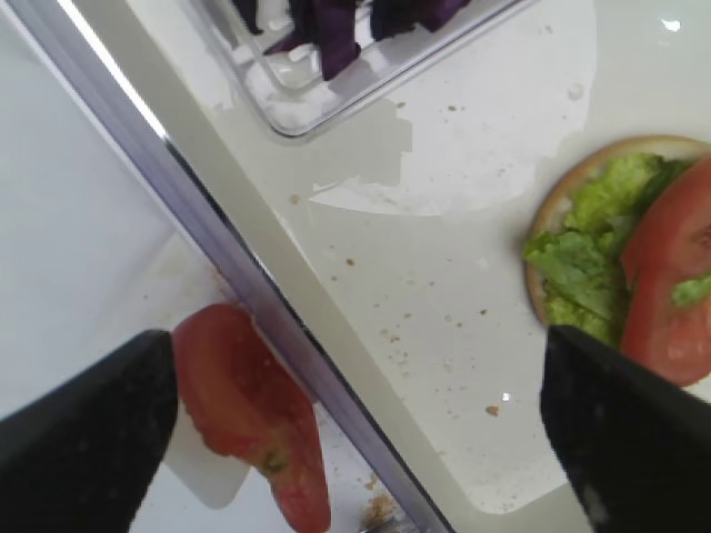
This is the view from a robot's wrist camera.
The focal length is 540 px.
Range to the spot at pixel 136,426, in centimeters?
8.7 centimeters
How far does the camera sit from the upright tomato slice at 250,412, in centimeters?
17.2 centimeters
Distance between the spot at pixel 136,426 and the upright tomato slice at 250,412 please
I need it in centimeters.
8.8 centimeters
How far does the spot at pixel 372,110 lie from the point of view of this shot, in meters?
0.189 meters
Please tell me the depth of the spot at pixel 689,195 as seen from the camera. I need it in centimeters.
18.3 centimeters
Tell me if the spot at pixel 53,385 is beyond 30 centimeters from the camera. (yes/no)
No
